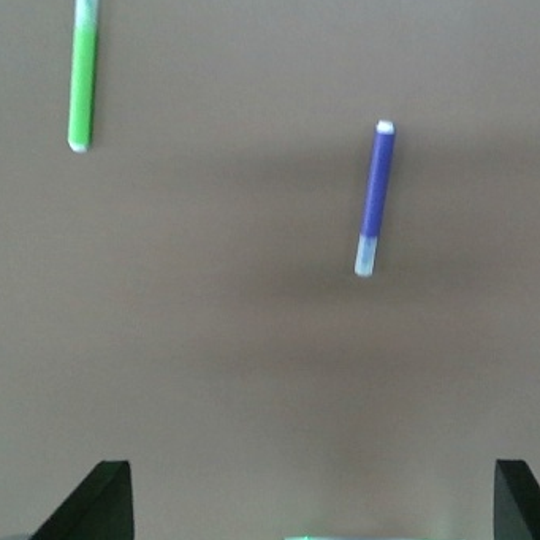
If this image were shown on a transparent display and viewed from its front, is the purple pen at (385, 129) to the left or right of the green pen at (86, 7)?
right
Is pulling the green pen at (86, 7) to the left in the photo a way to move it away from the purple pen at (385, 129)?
yes
